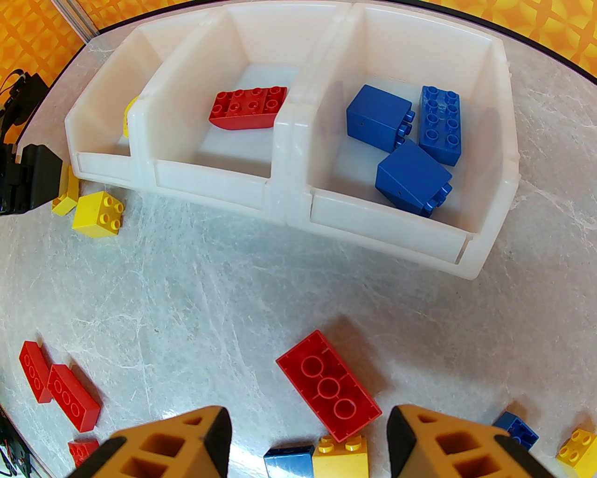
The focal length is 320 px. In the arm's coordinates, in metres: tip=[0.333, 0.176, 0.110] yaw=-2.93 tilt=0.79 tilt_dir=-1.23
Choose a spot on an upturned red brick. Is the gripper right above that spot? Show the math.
Upturned red brick: pixel (329, 384)
Where the gripper would land: (324, 384)
Offset right in the picture ≈ 0.003 m
Offset up in the picture ≈ -0.001 m
Picture right, in the arm's axes = (cos(yaw), sin(yaw)) = (cos(-2.93), sin(-2.93)) = (-0.978, -0.210)
Picture up, in the arm's axes = (-sin(yaw), cos(yaw)) = (0.210, -0.978)
Move = offset right · picture right + offset up · picture up = 0.003 · (-0.978, -0.210) + (-0.001) · (0.210, -0.978) = (-0.003, 0.000) m
Target = tip + move = (0.333, 0.176) + (-0.003, 0.000) = (0.330, 0.176) m
Distance to move = √((-0.003)² + 0.000²) = 0.003 m
Lined up (within 0.02 m)? 0.003 < 0.02, so yes
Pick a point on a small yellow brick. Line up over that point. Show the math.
Small yellow brick: pixel (340, 455)
Where the gripper would land: (324, 384)
Offset right in the picture ≈ 0.010 m
Offset up in the picture ≈ -0.043 m
Picture right, in the arm's axes = (cos(yaw), sin(yaw)) = (cos(-2.93), sin(-2.93)) = (-0.978, -0.210)
Picture up, in the arm's axes = (-sin(yaw), cos(yaw)) = (0.210, -0.978)
Move = offset right · picture right + offset up · picture up = 0.010 · (-0.978, -0.210) + (-0.043) · (0.210, -0.978) = (-0.019, 0.040) m
Target = tip + move = (0.333, 0.176) + (-0.019, 0.040) = (0.314, 0.216) m
Distance to move = √((-0.019)² + 0.040²) = 0.044 m
Already lined up (within 0.02 m)? 0.044 ≥ 0.02, so no
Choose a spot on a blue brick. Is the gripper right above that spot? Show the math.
Blue brick: pixel (289, 460)
Where the gripper would land: (324, 384)
Offset right in the picture ≈ -0.023 m
Offset up in the picture ≈ -0.053 m
Picture right, in the arm's axes = (cos(yaw), sin(yaw)) = (cos(-2.93), sin(-2.93)) = (-0.978, -0.210)
Picture up, in the arm's axes = (-sin(yaw), cos(yaw)) = (0.210, -0.978)
Move = offset right · picture right + offset up · picture up = -0.023 · (-0.978, -0.210) + (-0.053) · (0.210, -0.978) = (0.011, 0.057) m
Target = tip + move = (0.333, 0.176) + (0.011, 0.057) = (0.344, 0.233) m
Distance to move = √(0.011² + 0.057²) = 0.058 m
Lined up (within 0.02 m)? 0.058 ≥ 0.02, so no
